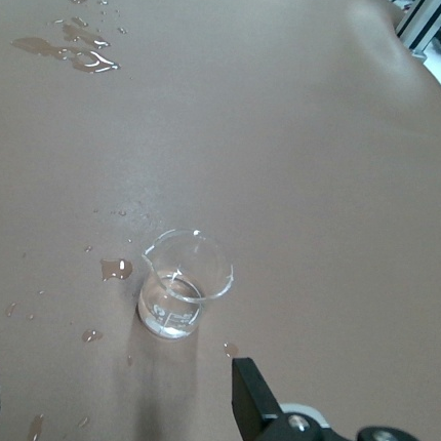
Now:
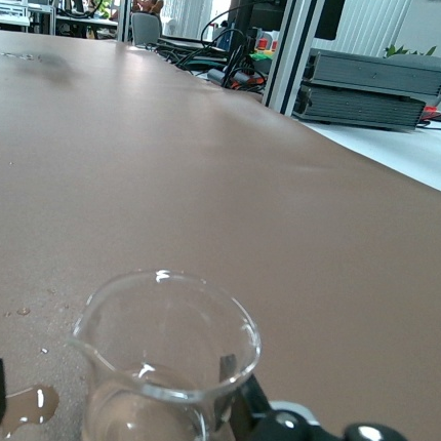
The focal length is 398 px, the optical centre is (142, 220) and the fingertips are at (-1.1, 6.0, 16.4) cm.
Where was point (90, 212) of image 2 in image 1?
[183, 142]
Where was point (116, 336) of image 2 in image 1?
[164, 257]
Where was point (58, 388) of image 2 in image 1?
[133, 264]
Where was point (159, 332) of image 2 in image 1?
[188, 260]
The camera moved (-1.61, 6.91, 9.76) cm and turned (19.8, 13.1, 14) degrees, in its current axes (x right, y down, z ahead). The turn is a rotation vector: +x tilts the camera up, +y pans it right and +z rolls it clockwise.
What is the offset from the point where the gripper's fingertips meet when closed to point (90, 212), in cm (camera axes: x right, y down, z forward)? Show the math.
Match in image 1: (183, 142)
Lens distortion: small
With the camera's turn undone = (183, 142) rotated by (-19.8, -13.1, -14) degrees = (88, 284)
Disparity in y = 284 - 212 = 72 px
Pixels from centre = 284 - 220 = 64 px
Depth = (focal length * move down - pixels from centre * move ahead) / disparity = (398 * 6.91 - 64 * 9.76) / 72 = (2750.18 - 624.64) / 72 = 2125.54 / 72 = 29.5 cm
Right of the camera = (x - centre x) * depth / focal length = (90 - 142) * 29.5 / 398 = -3.9 cm
Down from the camera = (y - centre y) * depth / focal length = (212 - 220) * 29.5 / 398 = -0.6 cm
From the fingertips = (right, down, depth) - fingertips = (-3.9, -0.6, 29.5) - (-1.1, 6.0, 16.4) = (-2.8, -6.6, 13.1) cm
Between the fingers? no
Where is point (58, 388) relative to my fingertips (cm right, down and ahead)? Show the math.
Match in image 1: (133, 264)
Lens distortion: small
With the camera's turn undone = (133, 264) rotated by (-19.8, -13.1, -14) degrees = (65, 431)
Disparity in y = 431 - 388 = 43 px
Pixels from centre = 431 - 220 = 211 px
Depth = (focal length * move down - pixels from centre * move ahead) / disparity = (398 * 6.91 - 211 * 9.76) / 43 = (2750.18 - 2059.36) / 43 = 690.82 / 43 = 16.1 cm
Right of the camera = (x - centre x) * depth / focal length = (58 - 142) * 16.1 / 398 = -3.4 cm
Down from the camera = (y - centre y) * depth / focal length = (388 - 220) * 16.1 / 398 = 6.8 cm
From the fingertips = (right, down, depth) - fingertips = (-3.4, 6.8, 16.1) - (-1.1, 6.0, 16.4) = (-2.3, 0.8, -0.3) cm
Between the fingers? maybe
